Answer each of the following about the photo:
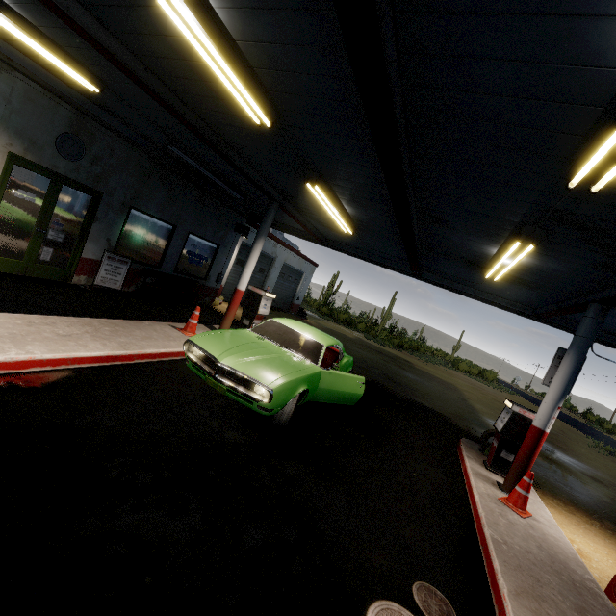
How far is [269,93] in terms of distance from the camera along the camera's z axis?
146 inches

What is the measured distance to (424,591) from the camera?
307cm

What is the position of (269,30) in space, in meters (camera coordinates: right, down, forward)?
(-0.34, -2.45, 2.72)

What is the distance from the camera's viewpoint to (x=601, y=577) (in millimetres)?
4602

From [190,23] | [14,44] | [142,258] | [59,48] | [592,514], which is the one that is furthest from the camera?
[142,258]

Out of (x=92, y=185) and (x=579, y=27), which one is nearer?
(x=579, y=27)

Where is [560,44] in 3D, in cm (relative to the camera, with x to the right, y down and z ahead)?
(154, -161, 188)

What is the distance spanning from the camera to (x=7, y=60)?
5.59 metres

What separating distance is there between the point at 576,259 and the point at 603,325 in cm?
468

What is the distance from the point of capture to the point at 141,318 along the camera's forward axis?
780cm

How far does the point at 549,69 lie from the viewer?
6.75 feet

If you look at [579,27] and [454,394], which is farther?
[454,394]

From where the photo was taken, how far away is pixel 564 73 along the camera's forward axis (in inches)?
80.4

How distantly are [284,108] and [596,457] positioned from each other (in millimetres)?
20978

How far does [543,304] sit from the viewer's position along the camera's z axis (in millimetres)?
8133

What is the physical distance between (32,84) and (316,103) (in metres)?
6.57

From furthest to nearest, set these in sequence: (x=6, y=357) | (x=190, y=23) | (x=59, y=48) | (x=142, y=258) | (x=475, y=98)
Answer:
(x=142, y=258) → (x=59, y=48) → (x=6, y=357) → (x=190, y=23) → (x=475, y=98)

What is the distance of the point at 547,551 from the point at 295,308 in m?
19.8

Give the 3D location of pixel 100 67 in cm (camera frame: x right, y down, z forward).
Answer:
(-333, -386, 495)

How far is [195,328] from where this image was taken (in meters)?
7.41

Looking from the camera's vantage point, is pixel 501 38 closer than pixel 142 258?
Yes

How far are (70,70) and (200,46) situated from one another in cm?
369

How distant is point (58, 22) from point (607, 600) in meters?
10.2
